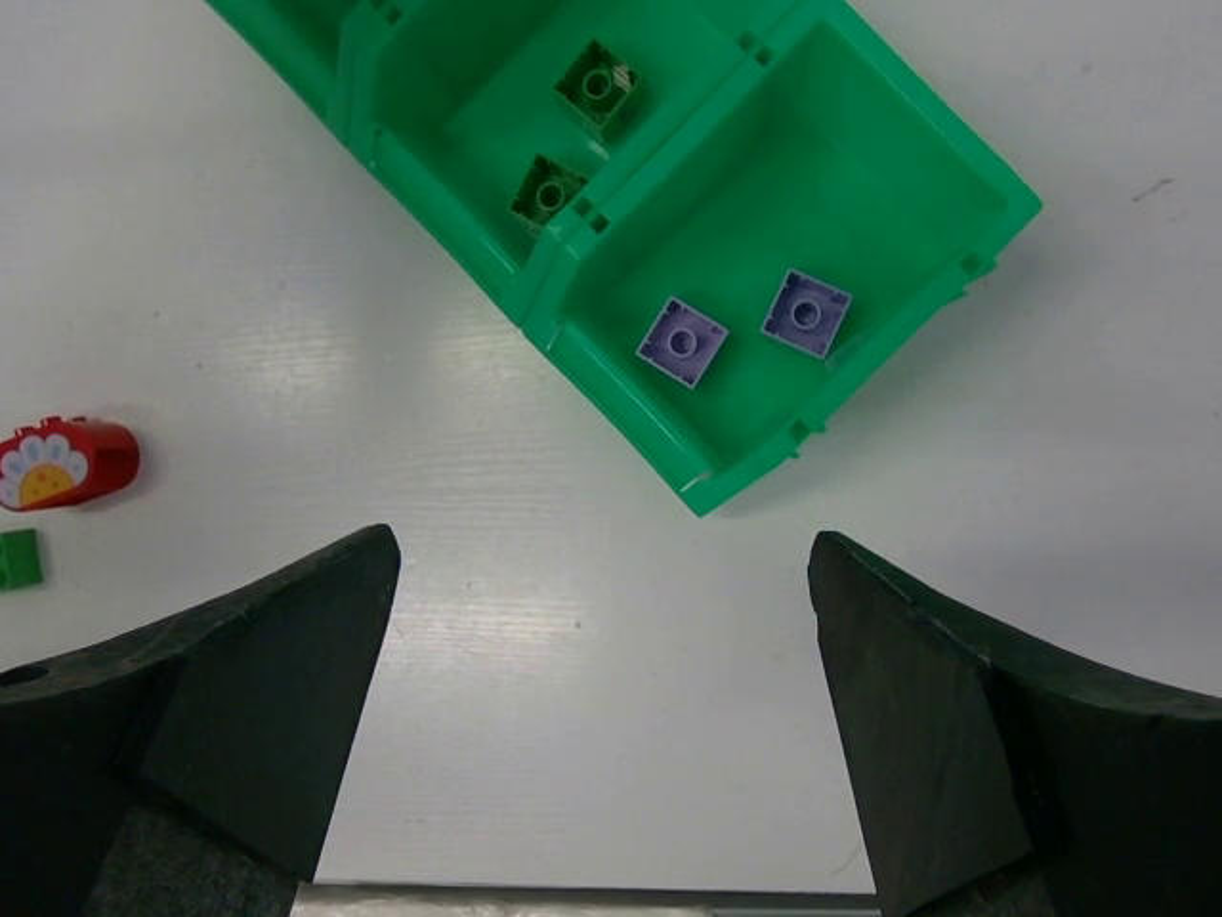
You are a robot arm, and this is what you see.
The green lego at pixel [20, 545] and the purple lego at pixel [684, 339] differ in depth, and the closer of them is the purple lego.
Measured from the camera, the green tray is 34.8 centimetres away.
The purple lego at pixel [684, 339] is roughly 3.0 centimetres across.
